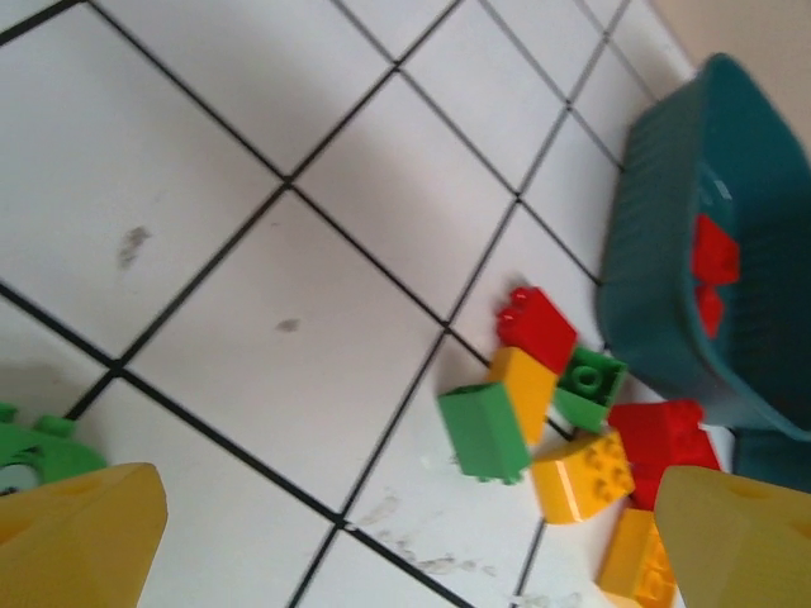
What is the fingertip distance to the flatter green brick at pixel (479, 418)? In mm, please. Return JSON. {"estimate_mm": 122}
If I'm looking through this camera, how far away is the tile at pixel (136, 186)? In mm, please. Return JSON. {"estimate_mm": 182}
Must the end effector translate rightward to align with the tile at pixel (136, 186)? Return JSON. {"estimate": false}
